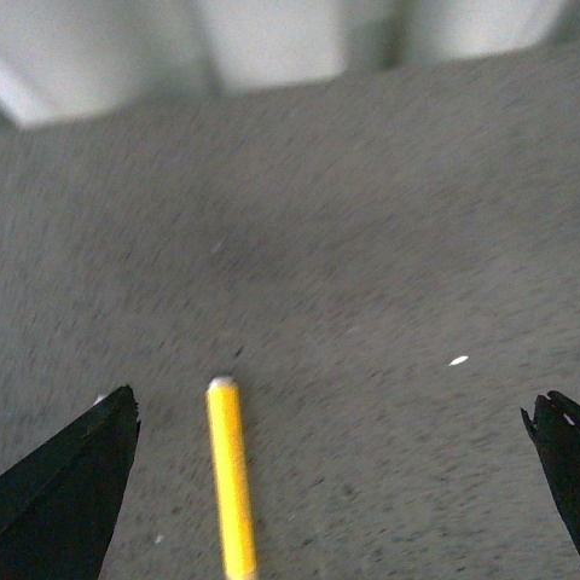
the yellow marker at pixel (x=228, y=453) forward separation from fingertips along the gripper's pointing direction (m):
0.091
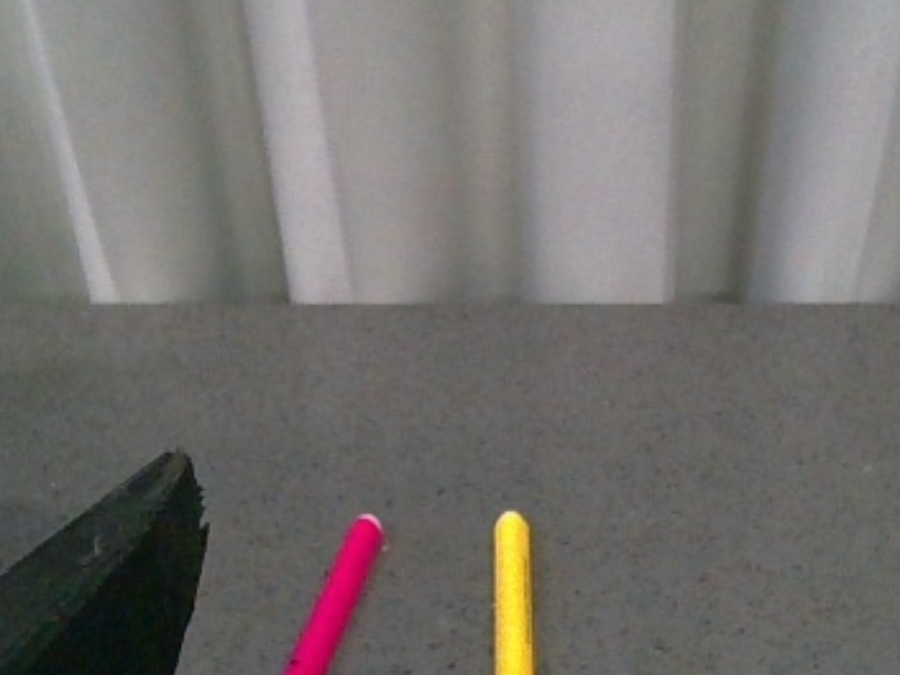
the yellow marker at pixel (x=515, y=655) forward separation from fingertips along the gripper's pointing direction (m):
0.190
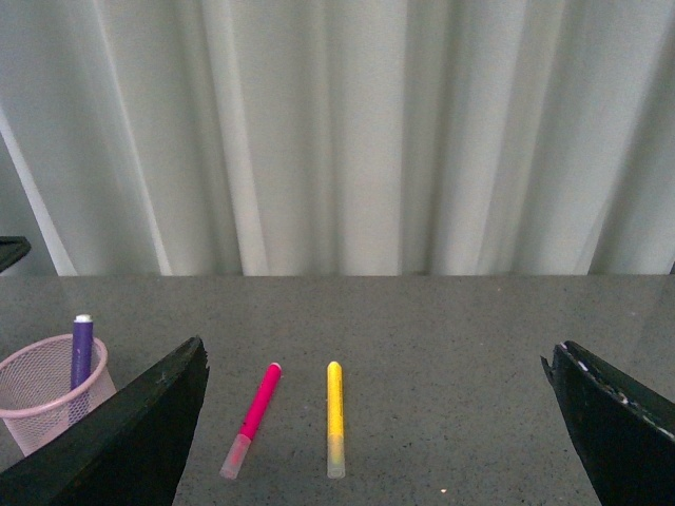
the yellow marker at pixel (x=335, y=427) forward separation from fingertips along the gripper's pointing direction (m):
0.183
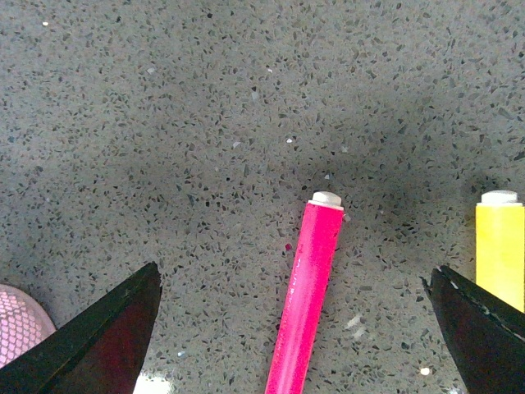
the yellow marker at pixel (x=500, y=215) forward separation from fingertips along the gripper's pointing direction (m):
0.026
